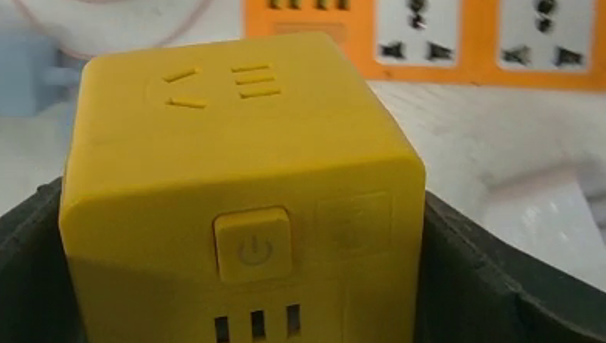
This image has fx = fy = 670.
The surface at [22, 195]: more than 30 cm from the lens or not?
yes
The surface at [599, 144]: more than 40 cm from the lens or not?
no
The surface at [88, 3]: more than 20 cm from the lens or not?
yes
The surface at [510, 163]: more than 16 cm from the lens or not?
yes
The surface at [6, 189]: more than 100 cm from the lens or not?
no
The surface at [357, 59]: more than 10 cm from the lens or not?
yes
